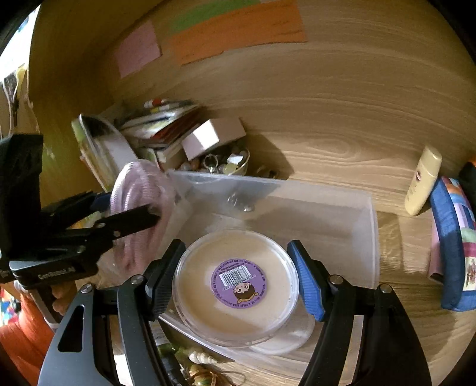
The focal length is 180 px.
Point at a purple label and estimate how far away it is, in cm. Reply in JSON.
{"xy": [235, 285], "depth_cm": 8.8}
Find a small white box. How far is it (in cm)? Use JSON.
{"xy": [211, 137], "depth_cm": 23.1}
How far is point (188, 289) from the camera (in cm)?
8.5
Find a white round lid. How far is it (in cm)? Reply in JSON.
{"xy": [283, 341], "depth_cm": 10.8}
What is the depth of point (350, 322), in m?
0.046
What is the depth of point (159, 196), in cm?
14.5
